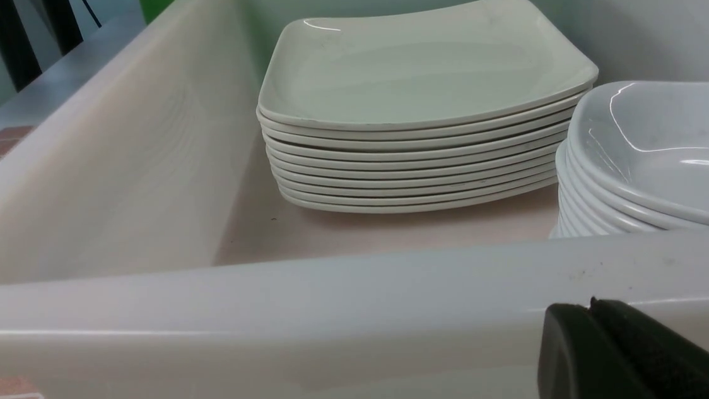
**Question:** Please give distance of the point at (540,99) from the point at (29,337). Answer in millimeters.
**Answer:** 293 mm

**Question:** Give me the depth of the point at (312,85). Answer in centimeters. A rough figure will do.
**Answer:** 46 cm

